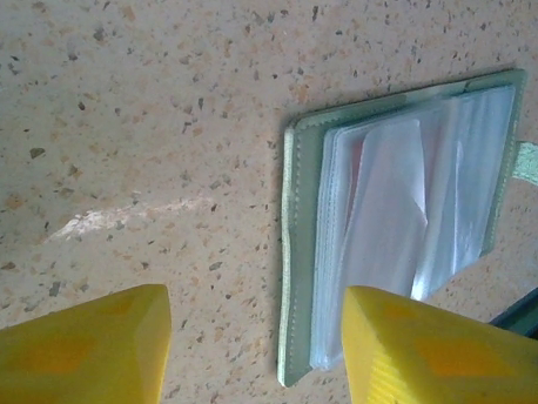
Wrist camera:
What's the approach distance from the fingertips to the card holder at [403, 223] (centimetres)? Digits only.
7.6
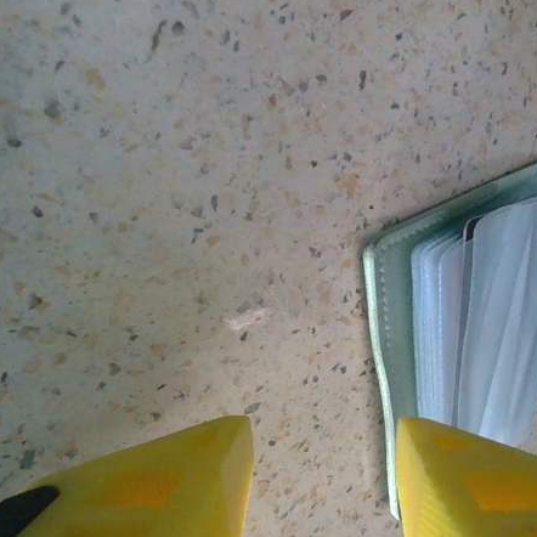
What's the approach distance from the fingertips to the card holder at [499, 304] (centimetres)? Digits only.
6.2
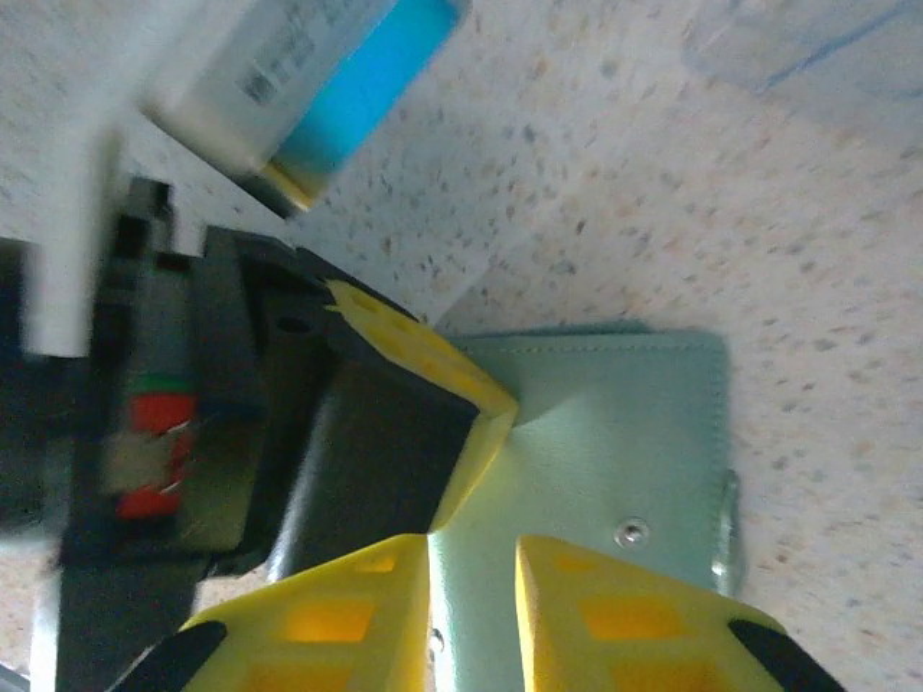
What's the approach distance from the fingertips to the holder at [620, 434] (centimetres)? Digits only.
6.4
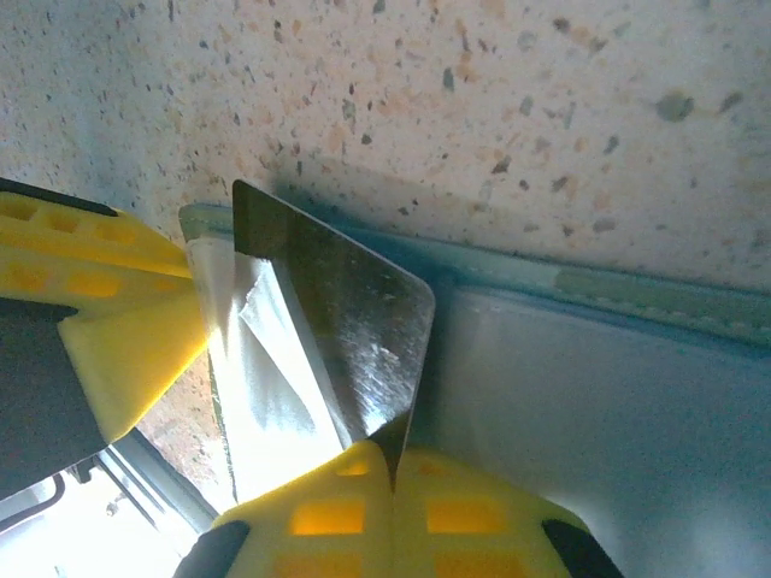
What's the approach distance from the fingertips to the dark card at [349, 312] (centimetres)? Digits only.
0.9
